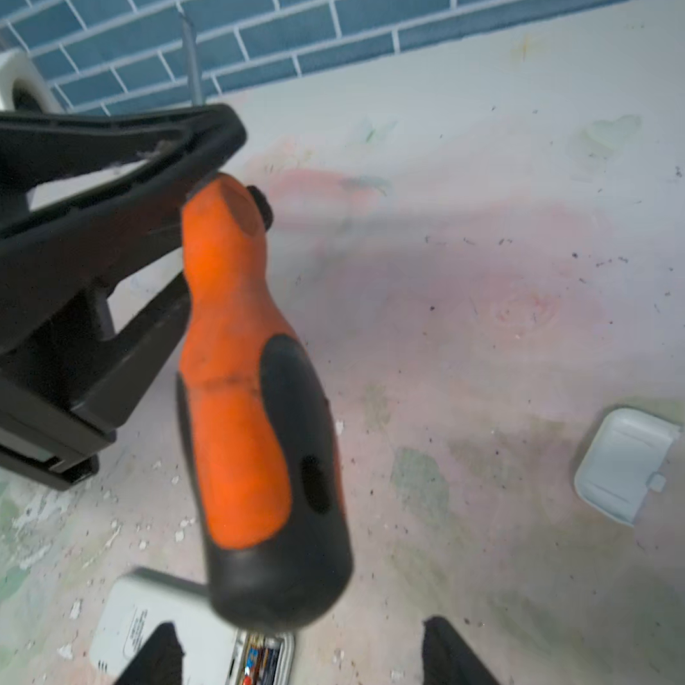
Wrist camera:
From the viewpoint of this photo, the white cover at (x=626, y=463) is 0.23 metres away.
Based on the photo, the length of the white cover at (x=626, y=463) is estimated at 0.06 metres.
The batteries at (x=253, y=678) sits 0.24 metres from the camera.
